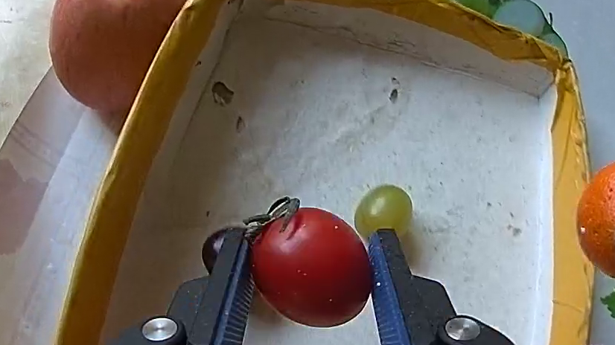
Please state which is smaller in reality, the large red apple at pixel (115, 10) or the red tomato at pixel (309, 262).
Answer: The red tomato
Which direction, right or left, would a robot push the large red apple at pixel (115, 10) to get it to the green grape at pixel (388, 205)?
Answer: Right
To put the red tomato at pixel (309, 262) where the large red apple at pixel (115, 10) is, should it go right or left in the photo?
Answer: Left
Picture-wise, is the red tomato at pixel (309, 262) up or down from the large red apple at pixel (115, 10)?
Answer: Down
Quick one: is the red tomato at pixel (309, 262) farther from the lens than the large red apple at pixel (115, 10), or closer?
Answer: Closer
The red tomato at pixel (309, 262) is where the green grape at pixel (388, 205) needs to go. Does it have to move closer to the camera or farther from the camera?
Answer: Closer
